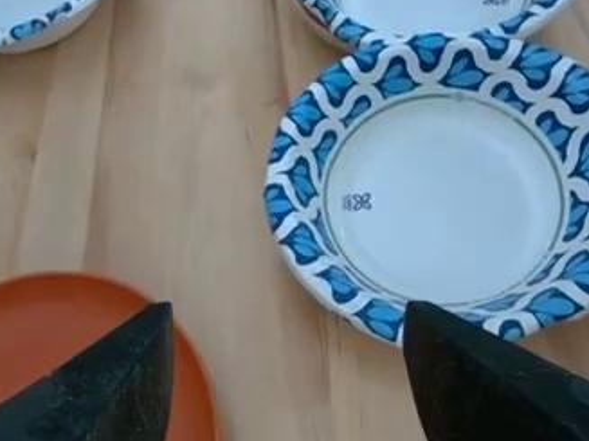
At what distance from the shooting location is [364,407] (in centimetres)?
28.6

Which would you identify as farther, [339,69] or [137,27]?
[137,27]

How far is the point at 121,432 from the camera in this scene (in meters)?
0.071

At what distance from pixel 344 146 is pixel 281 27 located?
14.7 cm

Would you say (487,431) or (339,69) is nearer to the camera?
(487,431)

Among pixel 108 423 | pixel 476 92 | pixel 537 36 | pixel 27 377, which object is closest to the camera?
pixel 108 423

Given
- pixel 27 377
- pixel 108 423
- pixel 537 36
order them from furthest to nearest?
pixel 537 36
pixel 27 377
pixel 108 423

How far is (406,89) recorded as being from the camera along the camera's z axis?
351mm

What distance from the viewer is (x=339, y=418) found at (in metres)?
0.284

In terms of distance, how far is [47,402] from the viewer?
6.4 cm

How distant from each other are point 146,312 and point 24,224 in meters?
0.306

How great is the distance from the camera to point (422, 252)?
32.5 cm

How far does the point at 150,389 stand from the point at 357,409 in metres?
0.218

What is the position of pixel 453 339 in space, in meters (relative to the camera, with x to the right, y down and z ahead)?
(0.024, 0.018, 0.090)

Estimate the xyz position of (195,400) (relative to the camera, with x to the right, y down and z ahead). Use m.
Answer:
(-0.047, 0.085, 0.273)

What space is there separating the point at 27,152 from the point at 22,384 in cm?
17.6

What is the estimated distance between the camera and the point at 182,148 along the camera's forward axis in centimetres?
38.9

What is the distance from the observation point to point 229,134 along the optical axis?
392mm

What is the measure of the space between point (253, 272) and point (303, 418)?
0.282 feet

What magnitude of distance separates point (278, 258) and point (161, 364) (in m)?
0.246

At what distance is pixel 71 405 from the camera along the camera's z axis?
0.064 meters

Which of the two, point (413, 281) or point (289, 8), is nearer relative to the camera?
point (413, 281)

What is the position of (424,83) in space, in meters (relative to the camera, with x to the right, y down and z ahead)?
(0.075, -0.080, 0.350)
